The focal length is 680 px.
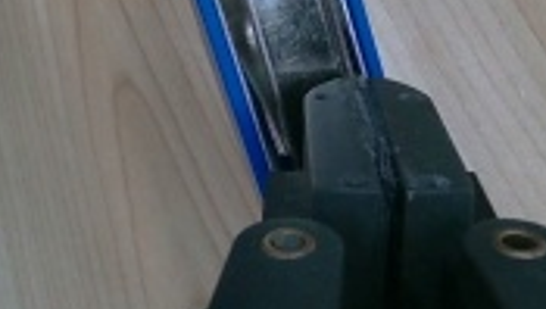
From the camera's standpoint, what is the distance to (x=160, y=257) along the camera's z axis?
0.157 metres

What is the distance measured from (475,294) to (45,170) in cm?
12.1

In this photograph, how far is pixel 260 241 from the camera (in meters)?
0.072

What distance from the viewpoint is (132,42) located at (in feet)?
0.578

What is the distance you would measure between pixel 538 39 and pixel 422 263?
0.121m

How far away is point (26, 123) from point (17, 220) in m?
0.024

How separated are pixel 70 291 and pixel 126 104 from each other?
0.152ft

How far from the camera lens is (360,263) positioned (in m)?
0.081

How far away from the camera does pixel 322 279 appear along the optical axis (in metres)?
0.066

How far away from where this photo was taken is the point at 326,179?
0.263 ft

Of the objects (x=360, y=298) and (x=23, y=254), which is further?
(x=23, y=254)

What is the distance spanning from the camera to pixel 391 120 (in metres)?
0.089

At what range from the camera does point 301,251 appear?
70 millimetres

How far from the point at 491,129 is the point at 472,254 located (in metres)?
0.105

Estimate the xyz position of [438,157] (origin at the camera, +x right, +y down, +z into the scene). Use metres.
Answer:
(0.020, 0.000, 0.082)

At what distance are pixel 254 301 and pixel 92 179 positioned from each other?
0.108 meters

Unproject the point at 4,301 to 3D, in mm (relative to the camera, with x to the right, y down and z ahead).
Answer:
(-58, 32, 154)

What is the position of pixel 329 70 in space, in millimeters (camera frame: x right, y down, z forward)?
(8, -12, 96)

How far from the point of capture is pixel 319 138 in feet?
0.284
